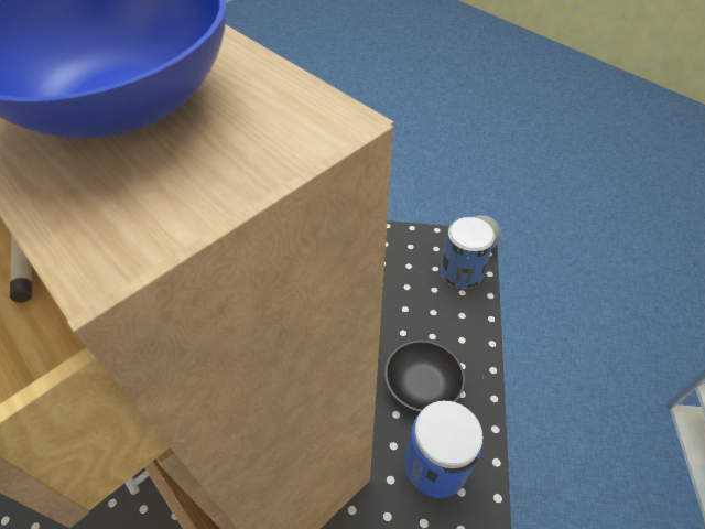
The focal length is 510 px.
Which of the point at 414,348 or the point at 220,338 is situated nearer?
the point at 220,338

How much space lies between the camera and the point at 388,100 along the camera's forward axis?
8.423 feet

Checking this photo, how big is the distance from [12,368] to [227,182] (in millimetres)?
184

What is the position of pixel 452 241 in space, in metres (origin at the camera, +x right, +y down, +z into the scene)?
(0.161, -0.037, 0.850)

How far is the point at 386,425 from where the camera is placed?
0.767 m

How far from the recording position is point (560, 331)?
174.9 centimetres

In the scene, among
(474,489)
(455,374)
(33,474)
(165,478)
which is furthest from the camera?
(455,374)

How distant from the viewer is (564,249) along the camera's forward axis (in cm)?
196.4

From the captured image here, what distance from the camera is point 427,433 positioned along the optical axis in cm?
62.3

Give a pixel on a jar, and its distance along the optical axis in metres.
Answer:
(443,449), 0.612 metres

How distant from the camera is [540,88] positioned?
2.600 metres

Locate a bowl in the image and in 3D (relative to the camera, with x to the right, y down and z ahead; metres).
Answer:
(85, 61), at (-0.156, -0.119, 0.287)

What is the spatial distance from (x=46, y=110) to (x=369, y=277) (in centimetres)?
20.4

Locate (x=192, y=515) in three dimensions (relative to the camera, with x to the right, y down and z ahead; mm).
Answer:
(-185, 289, 578)

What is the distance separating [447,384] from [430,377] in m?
0.028

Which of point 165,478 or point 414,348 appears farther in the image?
point 414,348

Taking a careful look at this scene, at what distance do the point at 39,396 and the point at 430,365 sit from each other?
0.679 meters

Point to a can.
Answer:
(466, 252)

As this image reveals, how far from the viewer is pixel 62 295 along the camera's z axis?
19.3 cm

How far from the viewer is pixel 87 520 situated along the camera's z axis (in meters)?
0.680
